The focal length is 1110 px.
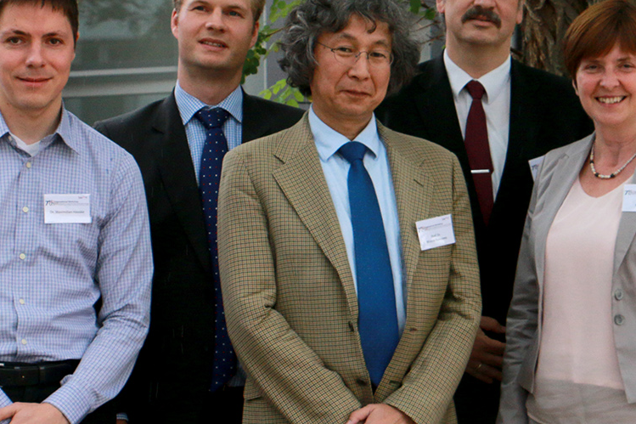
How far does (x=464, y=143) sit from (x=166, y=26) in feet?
14.3

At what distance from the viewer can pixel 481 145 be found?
3.42 meters

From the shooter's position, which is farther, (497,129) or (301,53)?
(497,129)

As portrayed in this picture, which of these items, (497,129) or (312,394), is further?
(497,129)

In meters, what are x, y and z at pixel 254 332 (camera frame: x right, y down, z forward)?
(-0.15, 0.29, 2.69)

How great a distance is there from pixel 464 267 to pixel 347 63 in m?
0.62

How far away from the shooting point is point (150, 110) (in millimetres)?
3339

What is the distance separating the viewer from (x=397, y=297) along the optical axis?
284 centimetres

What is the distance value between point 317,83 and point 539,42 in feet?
5.57

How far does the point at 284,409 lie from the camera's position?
2.69 metres

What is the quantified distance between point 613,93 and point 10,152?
154cm

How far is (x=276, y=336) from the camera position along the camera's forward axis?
269cm

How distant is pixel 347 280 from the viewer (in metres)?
2.76

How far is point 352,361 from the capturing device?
2734 millimetres

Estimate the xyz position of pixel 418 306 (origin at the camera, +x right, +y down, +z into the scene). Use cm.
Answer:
(26, 24, 280)

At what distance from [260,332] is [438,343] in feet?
1.53

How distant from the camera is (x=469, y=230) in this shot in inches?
117

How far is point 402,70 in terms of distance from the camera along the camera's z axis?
3073 millimetres

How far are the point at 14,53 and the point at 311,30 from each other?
747 millimetres

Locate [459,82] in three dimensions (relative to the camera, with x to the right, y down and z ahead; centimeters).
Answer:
(45, -41, 350)
